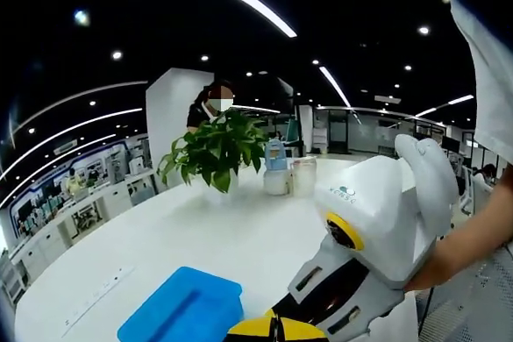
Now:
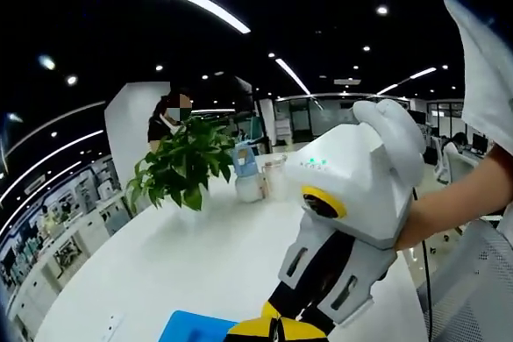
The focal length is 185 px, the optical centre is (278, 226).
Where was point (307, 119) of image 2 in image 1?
[344, 132]
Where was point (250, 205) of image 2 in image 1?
[274, 198]
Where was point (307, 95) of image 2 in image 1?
[347, 107]
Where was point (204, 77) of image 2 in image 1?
[248, 74]
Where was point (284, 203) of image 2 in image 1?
[307, 199]
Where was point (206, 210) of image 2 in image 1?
[232, 195]
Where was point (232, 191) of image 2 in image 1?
[260, 182]
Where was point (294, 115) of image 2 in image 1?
[332, 125]
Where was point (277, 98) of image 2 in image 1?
[317, 106]
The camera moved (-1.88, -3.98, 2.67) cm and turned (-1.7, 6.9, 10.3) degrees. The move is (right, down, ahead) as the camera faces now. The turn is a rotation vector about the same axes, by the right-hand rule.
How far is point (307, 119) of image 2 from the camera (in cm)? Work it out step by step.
In image 1: (344, 132)
Lens distortion: too large to triangulate
Depth ≈ 495.7 cm
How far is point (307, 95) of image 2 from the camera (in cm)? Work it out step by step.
In image 1: (347, 107)
Lens distortion: too large to triangulate
Depth ≈ 455.5 cm
